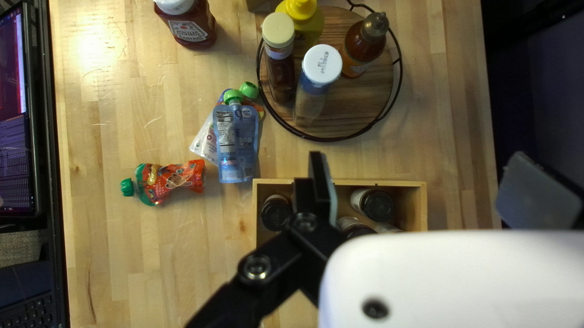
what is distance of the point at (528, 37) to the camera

0.683 meters

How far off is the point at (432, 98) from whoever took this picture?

0.572 meters

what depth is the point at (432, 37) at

0.574 meters

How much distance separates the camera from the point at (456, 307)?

0.067 meters

